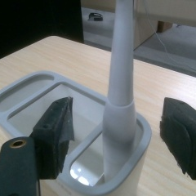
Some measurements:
depth difference (the surface at [175, 30] farther than the brush handle at [120, 81]): 185.3cm
measured depth of the surface at [186, 38]: 179.5cm
sensor-to-surface at [150, 181] distance: 21.5cm
the brush handle at [120, 81] → the surface at [186, 38] length: 201.3cm
distance from camera to the surface at [24, 58]: 45.6cm
distance from camera to the surface at [102, 35]: 190.3cm
estimated depth of the surface at [118, 157]: 13.0cm
